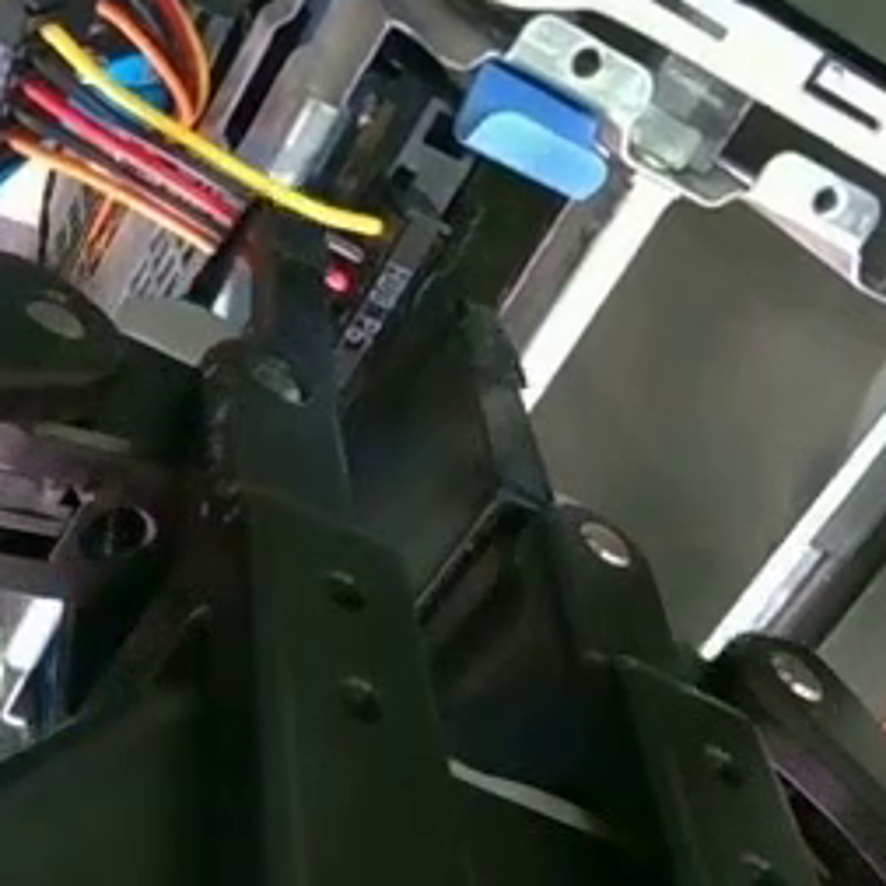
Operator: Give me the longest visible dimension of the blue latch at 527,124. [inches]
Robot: 0.7 in
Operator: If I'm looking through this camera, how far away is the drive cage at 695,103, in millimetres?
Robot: 157 mm
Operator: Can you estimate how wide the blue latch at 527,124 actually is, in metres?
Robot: 0.010 m
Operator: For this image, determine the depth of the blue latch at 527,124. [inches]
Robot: 5.9 in
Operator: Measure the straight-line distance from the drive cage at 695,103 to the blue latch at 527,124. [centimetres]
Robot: 2.2 cm
